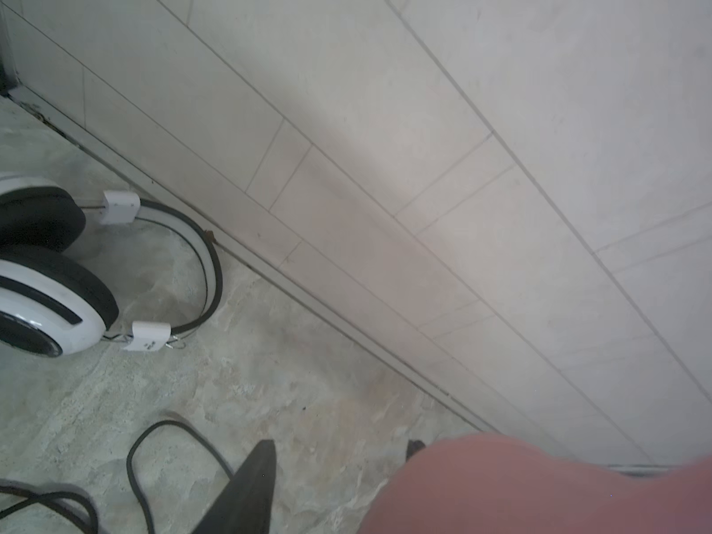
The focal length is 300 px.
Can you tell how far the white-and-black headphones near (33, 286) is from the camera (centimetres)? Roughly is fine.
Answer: About 21 cm.
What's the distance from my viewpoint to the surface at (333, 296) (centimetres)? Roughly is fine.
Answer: Maybe 51 cm.
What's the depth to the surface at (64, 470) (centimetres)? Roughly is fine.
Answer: Looks like 24 cm.
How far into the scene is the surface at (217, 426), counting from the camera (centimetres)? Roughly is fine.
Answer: It's about 33 cm away.
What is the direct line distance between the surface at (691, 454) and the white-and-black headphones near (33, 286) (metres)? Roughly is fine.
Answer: About 0.94 m apart.
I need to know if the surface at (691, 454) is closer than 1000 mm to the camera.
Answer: Yes.
